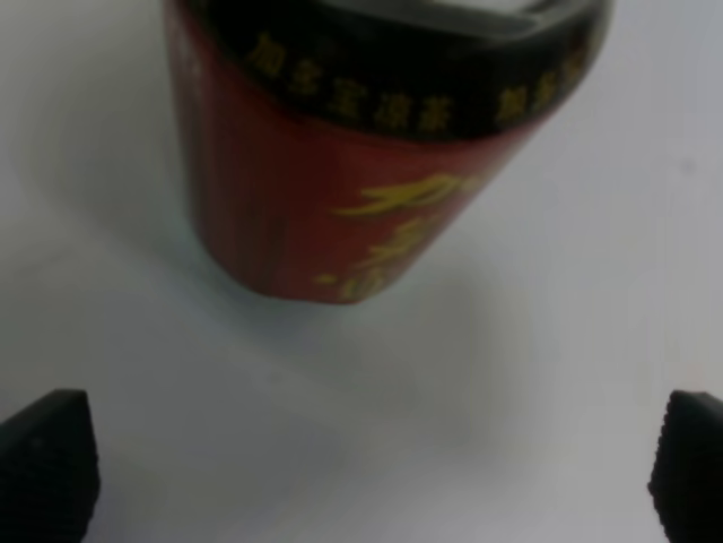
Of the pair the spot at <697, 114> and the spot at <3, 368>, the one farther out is the spot at <697, 114>.
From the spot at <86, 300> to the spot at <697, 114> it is 201 millimeters.
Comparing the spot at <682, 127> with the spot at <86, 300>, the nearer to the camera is the spot at <86, 300>.
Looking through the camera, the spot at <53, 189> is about 179 millimeters away.
